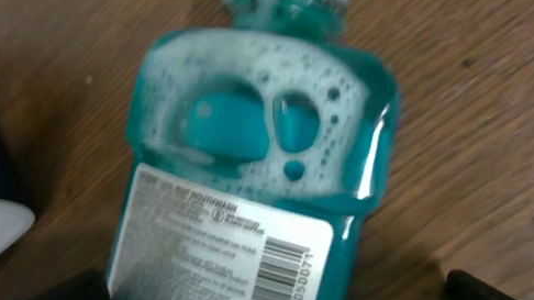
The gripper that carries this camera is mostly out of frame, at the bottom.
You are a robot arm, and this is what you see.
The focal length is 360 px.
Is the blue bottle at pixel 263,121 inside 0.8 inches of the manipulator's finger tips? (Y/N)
N
